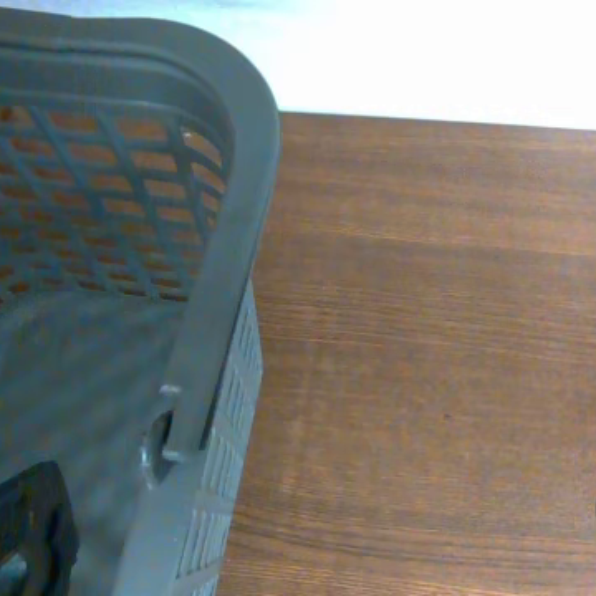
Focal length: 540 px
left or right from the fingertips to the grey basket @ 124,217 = left
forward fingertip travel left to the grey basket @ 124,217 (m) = 0.263
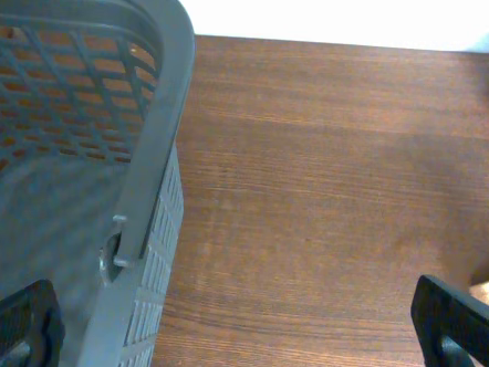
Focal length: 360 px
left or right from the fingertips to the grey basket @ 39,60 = left
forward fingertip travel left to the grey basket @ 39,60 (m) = 0.246
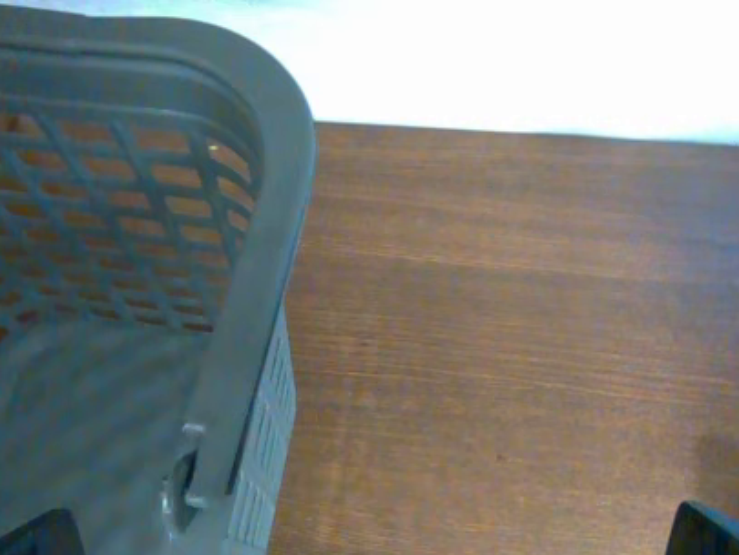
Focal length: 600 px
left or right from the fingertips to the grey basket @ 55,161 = left
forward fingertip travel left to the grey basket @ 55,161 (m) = 0.237
